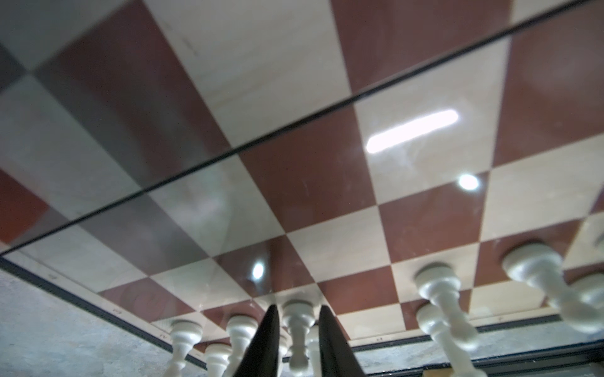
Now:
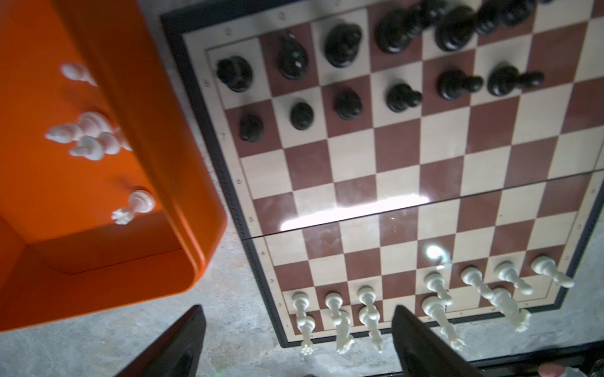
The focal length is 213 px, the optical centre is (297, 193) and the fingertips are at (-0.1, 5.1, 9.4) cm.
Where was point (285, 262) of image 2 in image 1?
[113, 285]
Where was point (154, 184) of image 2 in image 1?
out of view
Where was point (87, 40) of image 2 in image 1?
out of view
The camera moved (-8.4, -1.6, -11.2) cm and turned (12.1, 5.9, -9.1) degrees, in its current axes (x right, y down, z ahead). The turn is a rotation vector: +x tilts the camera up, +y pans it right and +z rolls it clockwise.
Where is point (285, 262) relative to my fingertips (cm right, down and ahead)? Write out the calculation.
Same point in image 1: (113, 285)
Lens distortion: small
With the camera's turn undone = (113, 285) rotated by (-12.1, -5.9, 9.1) degrees = (25, 318)
Disparity in x = 25 - 285 = -260 px
Pixels from centre = 25 - 297 = -272 px
Depth = (focal length * move right - pixels from centre * move ahead) / disparity = (213 * (-8.4) - (-272) * (-11.2)) / (-260) = (-1789.2 - 3046.4) / (-260) = -4835.6 / (-260) = 18.6 cm
Right of the camera ~ -1.1 cm
Down from the camera ~ 5.7 cm
From the fingertips = (right, down, depth) - fingertips = (-1.1, 5.7, 18.6) - (-0.1, 5.1, 9.4) = (-1.0, 0.6, 9.2) cm
Between the fingers? no
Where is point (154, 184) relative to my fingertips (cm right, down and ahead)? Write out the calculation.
Same point in image 1: out of view, so can't triangulate
Depth ~ 11.0 cm
Right of the camera = (x - centre x) * depth / focal length = (154 - 297) * 11.0 / 213 = -7.4 cm
Down from the camera = (y - centre y) * depth / focal length = (184 - 193) * 11.0 / 213 = -0.5 cm
From the fingertips = (right, down, depth) - fingertips = (-7.4, -0.5, 11.0) - (-0.1, 5.1, 9.4) = (-7.3, -5.6, 1.6) cm
Between the fingers? no
